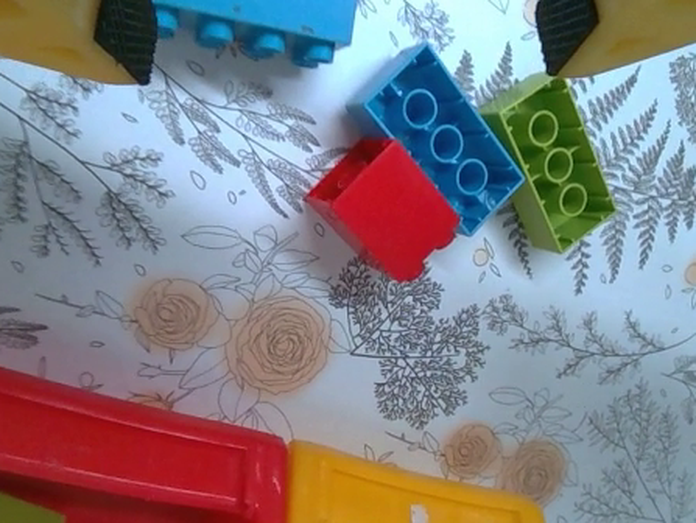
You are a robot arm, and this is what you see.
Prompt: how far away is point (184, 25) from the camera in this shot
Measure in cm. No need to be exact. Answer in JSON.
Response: {"answer_cm": 19}

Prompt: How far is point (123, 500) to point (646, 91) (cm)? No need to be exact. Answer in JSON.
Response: {"answer_cm": 27}

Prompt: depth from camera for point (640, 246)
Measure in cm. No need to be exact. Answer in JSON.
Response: {"answer_cm": 28}

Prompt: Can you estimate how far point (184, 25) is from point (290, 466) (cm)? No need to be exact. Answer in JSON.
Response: {"answer_cm": 15}

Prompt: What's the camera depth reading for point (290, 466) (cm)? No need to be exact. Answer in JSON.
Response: {"answer_cm": 21}

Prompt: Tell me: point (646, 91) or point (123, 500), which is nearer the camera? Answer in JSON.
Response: {"answer": "point (123, 500)"}

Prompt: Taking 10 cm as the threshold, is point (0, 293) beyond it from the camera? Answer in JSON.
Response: {"answer": true}

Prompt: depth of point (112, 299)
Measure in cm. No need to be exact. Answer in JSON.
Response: {"answer_cm": 21}

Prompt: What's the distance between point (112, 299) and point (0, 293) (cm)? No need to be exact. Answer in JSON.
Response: {"answer_cm": 3}

